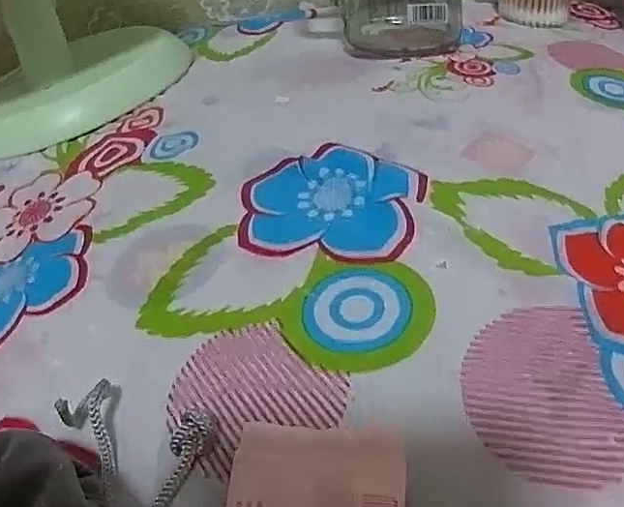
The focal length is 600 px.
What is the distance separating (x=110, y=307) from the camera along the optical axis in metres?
0.208

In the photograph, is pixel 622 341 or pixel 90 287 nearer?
pixel 622 341

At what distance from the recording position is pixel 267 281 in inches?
8.07

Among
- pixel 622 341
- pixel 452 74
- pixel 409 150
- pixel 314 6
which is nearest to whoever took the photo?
pixel 622 341

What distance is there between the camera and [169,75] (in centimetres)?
37.1

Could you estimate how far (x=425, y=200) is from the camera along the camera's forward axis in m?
0.230

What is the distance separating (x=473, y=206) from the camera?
0.223 m

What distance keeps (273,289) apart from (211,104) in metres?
0.170

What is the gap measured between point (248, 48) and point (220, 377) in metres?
0.294

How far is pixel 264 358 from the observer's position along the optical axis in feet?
0.582

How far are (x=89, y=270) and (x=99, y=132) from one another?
14.0 centimetres

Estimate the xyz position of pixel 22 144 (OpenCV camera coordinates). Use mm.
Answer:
(-176, -74, 335)

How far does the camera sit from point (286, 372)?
0.565 ft

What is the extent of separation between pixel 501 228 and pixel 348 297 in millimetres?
65

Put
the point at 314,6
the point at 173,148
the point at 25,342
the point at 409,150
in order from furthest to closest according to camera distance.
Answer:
the point at 314,6 → the point at 173,148 → the point at 409,150 → the point at 25,342

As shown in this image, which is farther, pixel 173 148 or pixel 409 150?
pixel 173 148

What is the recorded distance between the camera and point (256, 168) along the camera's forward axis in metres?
0.266

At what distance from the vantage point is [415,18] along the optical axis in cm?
33.1

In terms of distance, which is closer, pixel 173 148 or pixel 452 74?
pixel 173 148

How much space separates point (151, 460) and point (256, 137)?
0.178 meters

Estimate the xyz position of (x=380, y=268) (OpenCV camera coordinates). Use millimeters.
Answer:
(23, 5, 202)

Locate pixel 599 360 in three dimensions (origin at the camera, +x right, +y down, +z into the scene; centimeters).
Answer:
(8.5, 2.8, 15.9)

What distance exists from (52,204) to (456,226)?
0.625 ft
